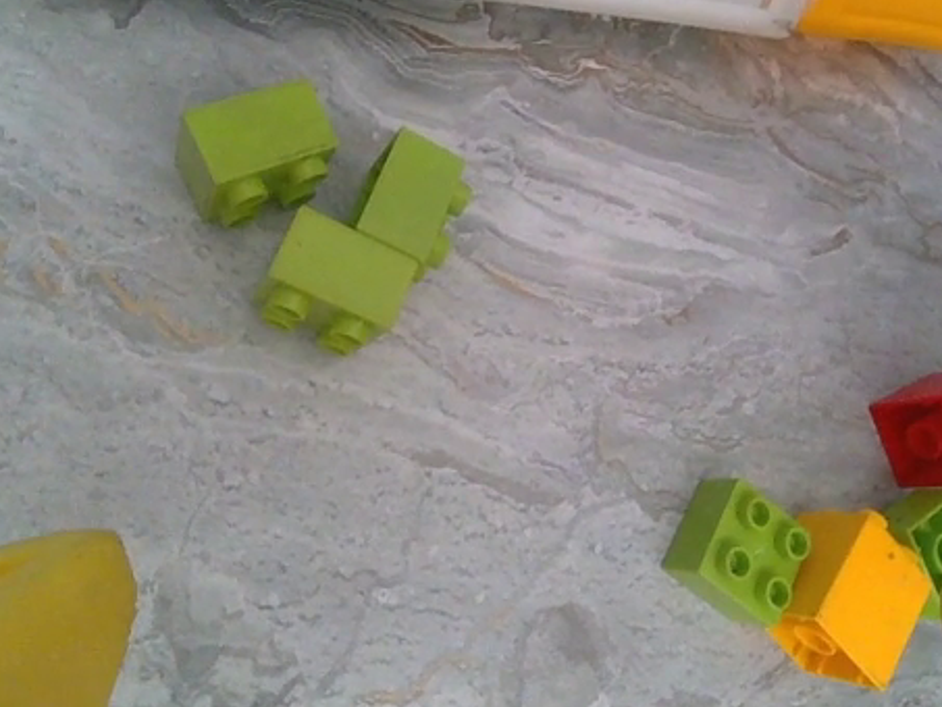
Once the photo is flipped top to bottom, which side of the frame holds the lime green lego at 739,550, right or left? right
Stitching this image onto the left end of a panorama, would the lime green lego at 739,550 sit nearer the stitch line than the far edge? yes
